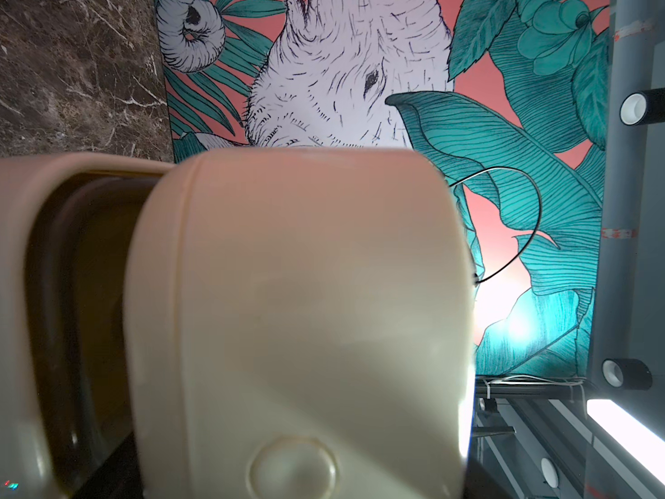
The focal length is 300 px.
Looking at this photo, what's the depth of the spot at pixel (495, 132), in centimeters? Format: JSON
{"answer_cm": 72}
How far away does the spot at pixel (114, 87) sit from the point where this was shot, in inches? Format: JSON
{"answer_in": 19}
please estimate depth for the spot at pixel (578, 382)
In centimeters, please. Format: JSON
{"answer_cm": 82}
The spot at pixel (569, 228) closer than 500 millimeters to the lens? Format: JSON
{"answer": false}
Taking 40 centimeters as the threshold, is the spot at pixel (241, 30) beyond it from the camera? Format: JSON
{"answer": true}
